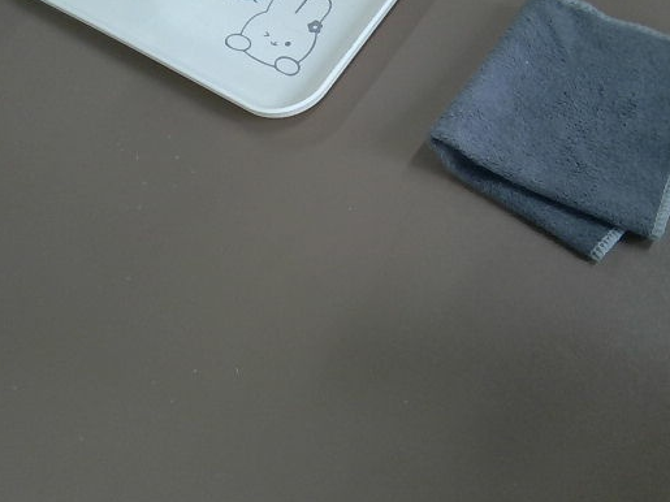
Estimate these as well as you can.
the depth at the surface at (380,369)?
11.8 inches
Please compare the surface at (482,177) and the surface at (240,21) and say which is nearer to the camera.
the surface at (482,177)
Between the surface at (191,168) and the surface at (482,177), how far is it?
6.8 inches
Judge whether the surface at (191,168) lies more than 25 inches away from the camera.
no
nearer the camera? the surface at (513,411) or the surface at (308,50)
the surface at (513,411)
Let me know the depth of the surface at (668,20).
13.4 inches
How far from the surface at (240,21) is the surface at (513,411)?
11.7 inches
